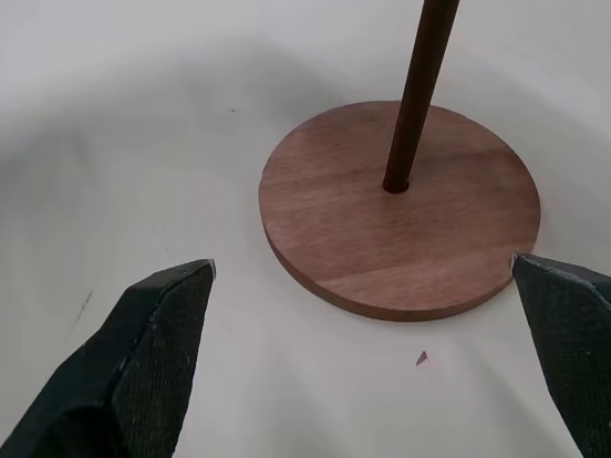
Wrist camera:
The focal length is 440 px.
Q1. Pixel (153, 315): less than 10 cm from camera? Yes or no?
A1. yes

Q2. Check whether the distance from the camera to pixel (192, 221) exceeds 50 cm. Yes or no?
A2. no

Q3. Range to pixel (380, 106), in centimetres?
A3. 26.3

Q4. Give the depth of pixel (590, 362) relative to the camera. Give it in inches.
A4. 2.8

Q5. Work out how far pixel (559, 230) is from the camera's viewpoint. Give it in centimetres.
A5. 21.3

